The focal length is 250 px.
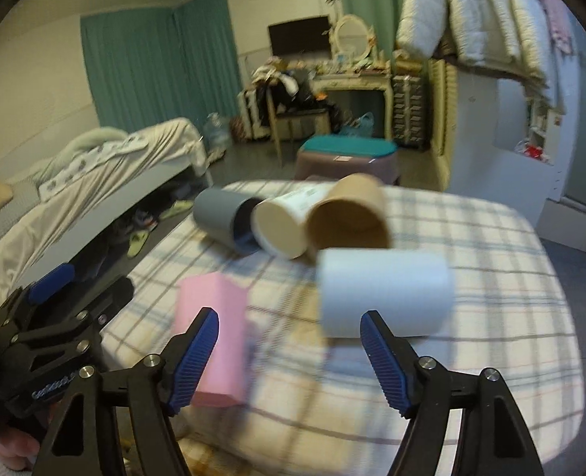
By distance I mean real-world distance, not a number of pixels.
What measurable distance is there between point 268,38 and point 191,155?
195.6cm

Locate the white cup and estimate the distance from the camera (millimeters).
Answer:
[383, 293], 150 millimeters

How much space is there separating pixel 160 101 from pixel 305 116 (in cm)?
241.2

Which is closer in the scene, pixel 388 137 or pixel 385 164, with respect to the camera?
pixel 385 164

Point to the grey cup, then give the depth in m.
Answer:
(221, 220), 0.274 m

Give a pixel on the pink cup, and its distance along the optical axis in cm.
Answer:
[231, 345], 15.4 cm

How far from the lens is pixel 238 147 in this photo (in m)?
2.768

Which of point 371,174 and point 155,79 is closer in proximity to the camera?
point 371,174

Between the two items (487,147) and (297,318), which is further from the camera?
(487,147)

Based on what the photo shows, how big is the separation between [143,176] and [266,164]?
1097mm

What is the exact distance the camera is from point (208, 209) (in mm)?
292

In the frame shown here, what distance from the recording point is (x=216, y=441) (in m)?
0.129

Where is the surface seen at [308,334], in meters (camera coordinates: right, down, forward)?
(0.013, 0.083, 0.200)

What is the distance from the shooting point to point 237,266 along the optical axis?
0.284 metres

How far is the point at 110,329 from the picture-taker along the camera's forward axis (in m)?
0.220

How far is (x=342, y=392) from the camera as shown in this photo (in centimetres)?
15.3

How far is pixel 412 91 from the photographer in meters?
1.668

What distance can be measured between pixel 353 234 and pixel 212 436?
0.853ft

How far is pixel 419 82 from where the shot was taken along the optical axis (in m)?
1.587

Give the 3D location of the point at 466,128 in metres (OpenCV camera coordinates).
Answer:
(0.769, -0.496, 0.806)
